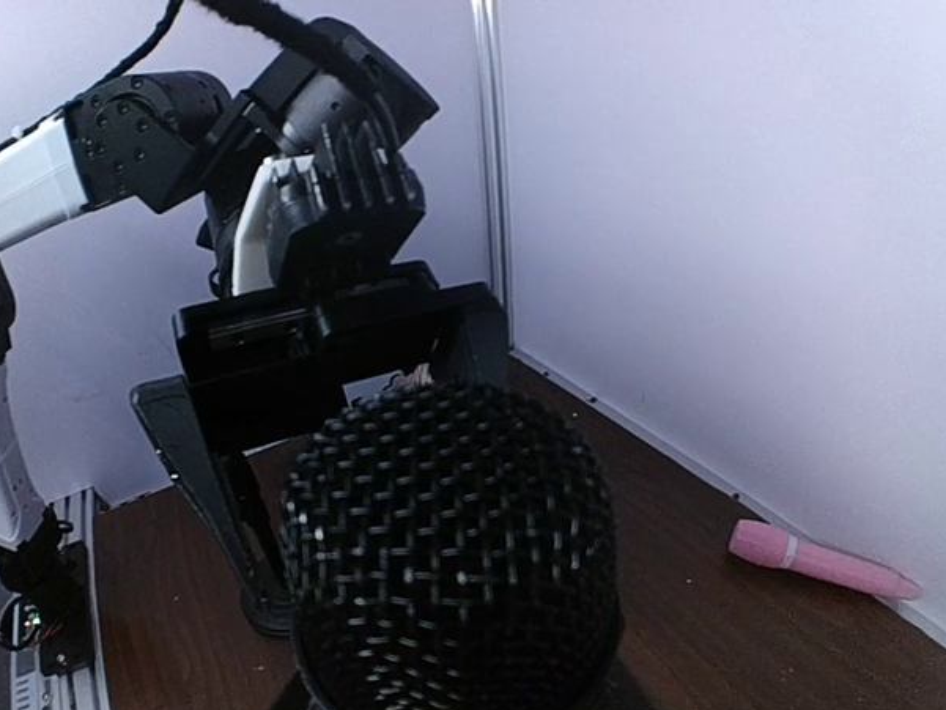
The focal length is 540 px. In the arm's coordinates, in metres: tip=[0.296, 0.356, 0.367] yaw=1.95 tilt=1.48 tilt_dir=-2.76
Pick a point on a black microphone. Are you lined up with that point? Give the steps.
Black microphone: at (449, 520)
Where the gripper would land if lowered vertically: (463, 660)
Gap right in the image ≈ 0.002 m
Gap up in the image ≈ -0.014 m, ignoring height (the point only appears above the landing spot because of the viewpoint)
Image right, in the arm's axes = (cos(yaw), sin(yaw)) = (cos(1.95), sin(1.95)) = (-0.370, 0.929)
Image up, in the arm's axes = (-sin(yaw), cos(yaw)) = (-0.929, -0.370)
Move = gap right × image right + gap up × image up = 0.002 × (-0.370, 0.929) + (-0.014) × (-0.929, -0.370) = (0.012, 0.007) m
Target = tip + move = (0.296, 0.356) + (0.012, 0.007) = (0.308, 0.363) m
Length of the move = √(0.012² + 0.007²) = 0.014 m
Lined up (within 0.02 m)? 0.014 < 0.02, so yes
